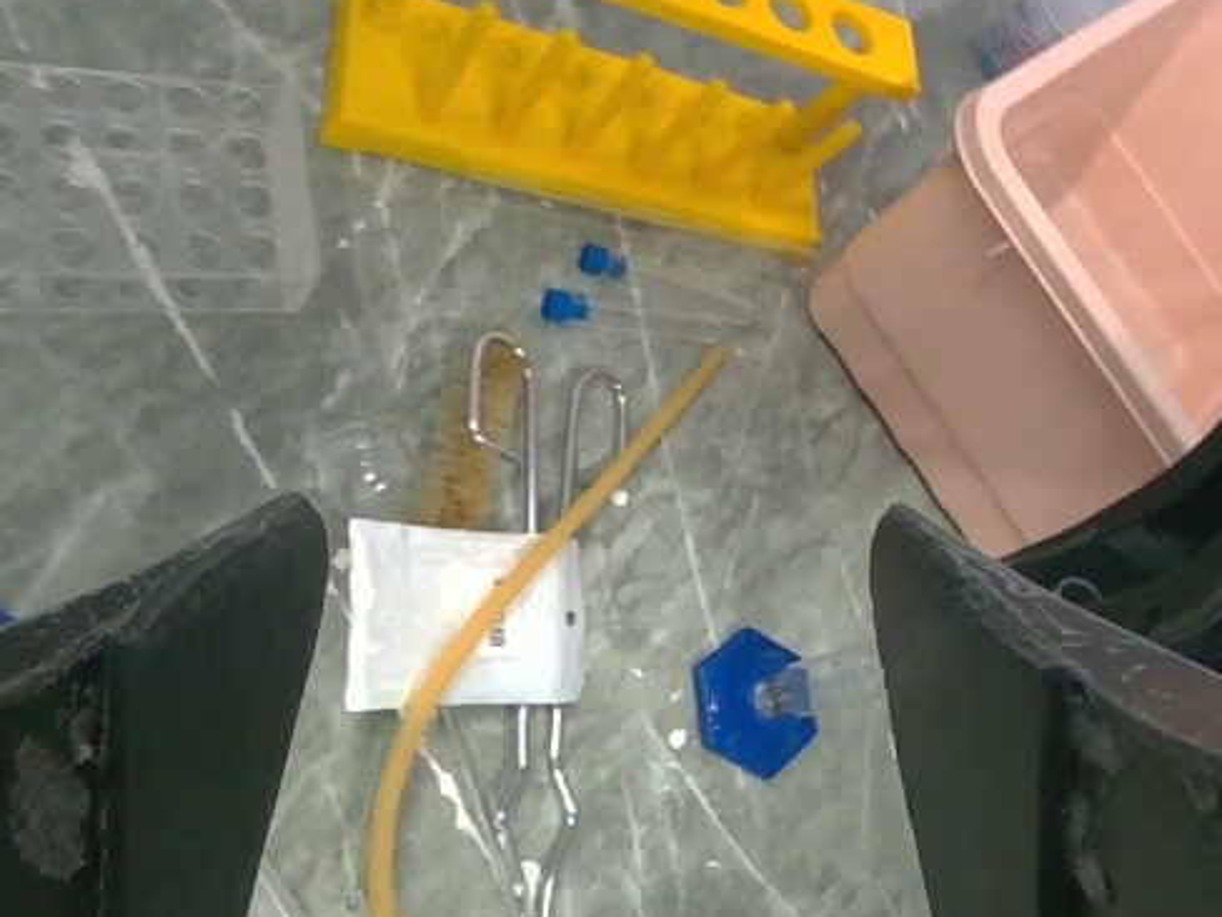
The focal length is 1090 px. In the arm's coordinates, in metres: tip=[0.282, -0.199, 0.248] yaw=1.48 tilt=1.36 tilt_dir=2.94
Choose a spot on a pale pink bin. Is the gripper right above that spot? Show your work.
Pale pink bin: pixel (1050, 324)
Where the gripper would land: (267, 732)
Offset right in the picture ≈ 0.232 m
Offset up in the picture ≈ 0.146 m
Picture right, in the arm's axes = (cos(yaw), sin(yaw)) = (cos(1.48), sin(1.48)) = (0.091, 0.996)
Picture up, in the arm's axes = (-sin(yaw), cos(yaw)) = (-0.996, 0.091)
Move = offset right × picture right + offset up × picture up = 0.232 × (0.091, 0.996) + 0.146 × (-0.996, 0.091) = (-0.124, 0.244) m
Goal = tip + move = (0.282, -0.199) + (-0.124, 0.244) = (0.158, 0.045) m
Length of the move = √((-0.124)² + 0.244²) = 0.274 m
Lined up (within 0.02 m)? 0.274 ≥ 0.02, so no
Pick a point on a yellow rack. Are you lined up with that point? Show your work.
Yellow rack: pixel (482, 98)
Where the gripper would land: (267, 732)
Offset right in the picture ≈ 0.044 m
Offset up in the picture ≈ 0.256 m
Picture right, in the arm's axes = (cos(yaw), sin(yaw)) = (cos(1.48), sin(1.48)) = (0.091, 0.996)
Picture up, in the arm's axes = (-sin(yaw), cos(yaw)) = (-0.996, 0.091)
Move = offset right × picture right + offset up × picture up = 0.044 × (0.091, 0.996) + 0.256 × (-0.996, 0.091) = (-0.251, 0.067) m
Goal = tip + move = (0.282, -0.199) + (-0.251, 0.067) = (0.031, -0.132) m
Length of the move = √((-0.251)² + 0.067²) = 0.260 m
Lined up (within 0.02 m)? 0.260 ≥ 0.02, so no
